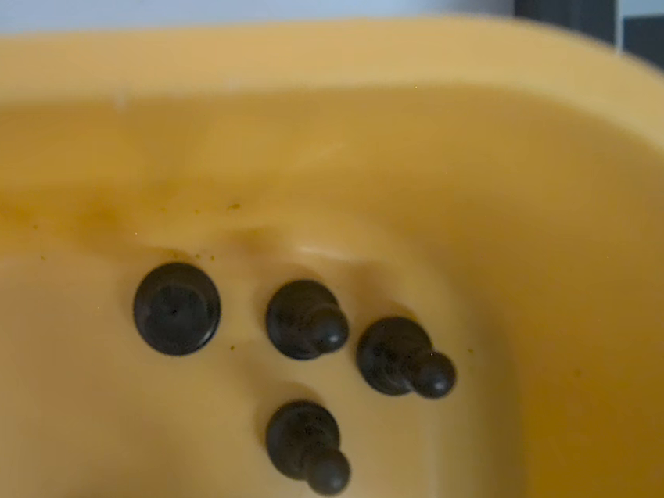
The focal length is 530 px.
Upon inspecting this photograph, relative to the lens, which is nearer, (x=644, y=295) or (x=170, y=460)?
(x=644, y=295)

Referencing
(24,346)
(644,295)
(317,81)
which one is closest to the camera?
(317,81)

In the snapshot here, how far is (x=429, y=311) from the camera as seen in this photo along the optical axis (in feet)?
0.383

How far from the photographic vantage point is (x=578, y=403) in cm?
9.6

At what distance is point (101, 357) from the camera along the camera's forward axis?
0.101 metres

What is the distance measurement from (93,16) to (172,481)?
0.093 metres

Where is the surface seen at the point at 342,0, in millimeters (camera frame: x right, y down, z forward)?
(0, -47, 120)

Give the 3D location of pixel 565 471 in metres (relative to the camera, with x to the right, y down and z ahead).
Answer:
(0.039, 0.037, 0.100)

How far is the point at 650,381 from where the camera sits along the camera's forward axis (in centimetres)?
8.2

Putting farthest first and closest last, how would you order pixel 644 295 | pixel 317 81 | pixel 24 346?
pixel 24 346
pixel 644 295
pixel 317 81

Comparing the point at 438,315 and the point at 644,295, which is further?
the point at 438,315

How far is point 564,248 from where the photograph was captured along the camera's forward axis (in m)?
0.081

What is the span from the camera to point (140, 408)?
103 millimetres

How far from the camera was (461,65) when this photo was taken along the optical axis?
0.054 meters

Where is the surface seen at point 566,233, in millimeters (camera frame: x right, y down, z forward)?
(29, -1, 78)

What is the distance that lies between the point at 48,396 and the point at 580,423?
9.9 cm

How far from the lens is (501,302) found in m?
0.105

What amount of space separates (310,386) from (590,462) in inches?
1.96

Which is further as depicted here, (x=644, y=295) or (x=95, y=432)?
(x=95, y=432)

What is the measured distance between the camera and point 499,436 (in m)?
0.114

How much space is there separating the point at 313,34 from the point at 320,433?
0.245ft

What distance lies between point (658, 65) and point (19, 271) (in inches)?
4.92

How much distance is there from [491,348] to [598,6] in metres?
0.059
